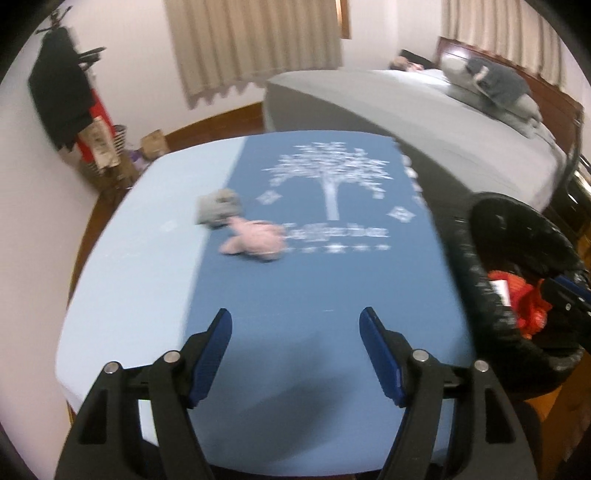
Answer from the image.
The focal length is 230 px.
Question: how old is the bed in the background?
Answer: can't tell from a photo

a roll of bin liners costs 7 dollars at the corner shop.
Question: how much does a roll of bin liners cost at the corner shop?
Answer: a roll of bin liners costs 7 dollars.

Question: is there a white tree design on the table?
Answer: yes, there's a white tree printed on the blue part.

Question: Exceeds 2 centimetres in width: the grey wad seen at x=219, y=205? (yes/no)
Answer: Yes.

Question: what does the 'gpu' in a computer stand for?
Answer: graphics processing unit

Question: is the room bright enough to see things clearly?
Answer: yes, the room is well lit and most things are easy to make out.

